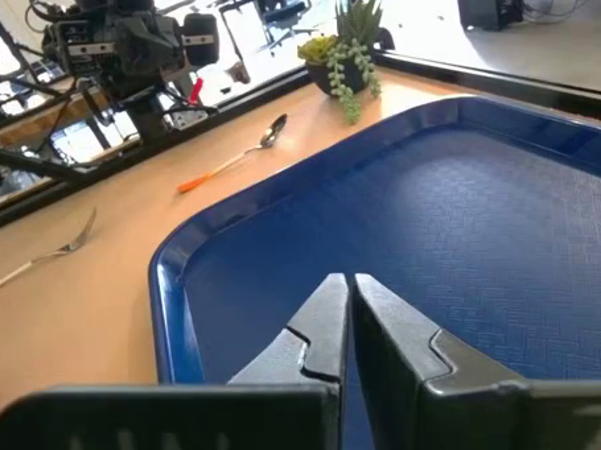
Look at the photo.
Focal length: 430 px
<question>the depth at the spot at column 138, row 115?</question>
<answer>The depth is 74.1 centimetres.</answer>
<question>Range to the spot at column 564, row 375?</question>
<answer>That's 21.7 centimetres.</answer>
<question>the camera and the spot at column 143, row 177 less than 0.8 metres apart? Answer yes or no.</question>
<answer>Yes</answer>
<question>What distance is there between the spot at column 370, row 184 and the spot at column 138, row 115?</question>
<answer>Estimated: 49.6 centimetres.</answer>
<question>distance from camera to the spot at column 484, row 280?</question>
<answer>28.1 centimetres or so.</answer>
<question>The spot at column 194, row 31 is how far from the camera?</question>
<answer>57.8 centimetres from the camera.</answer>
